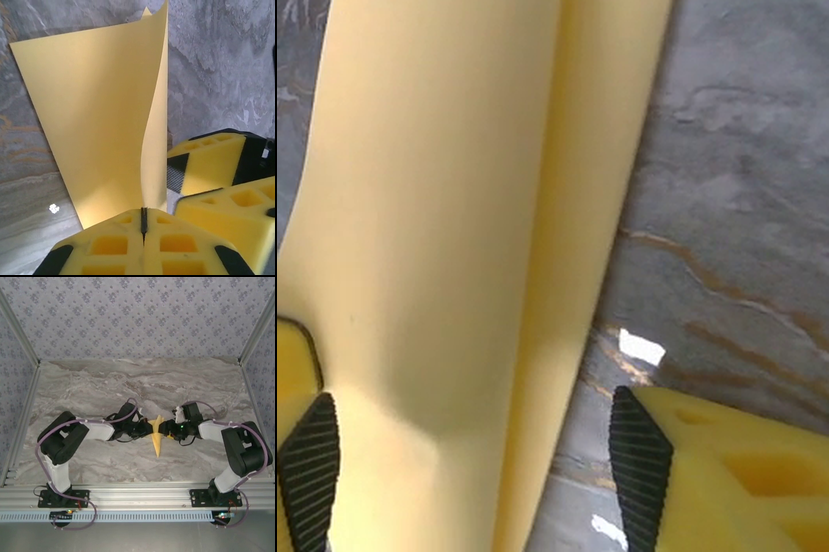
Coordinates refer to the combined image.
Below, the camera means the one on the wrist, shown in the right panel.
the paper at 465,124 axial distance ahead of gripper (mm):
16
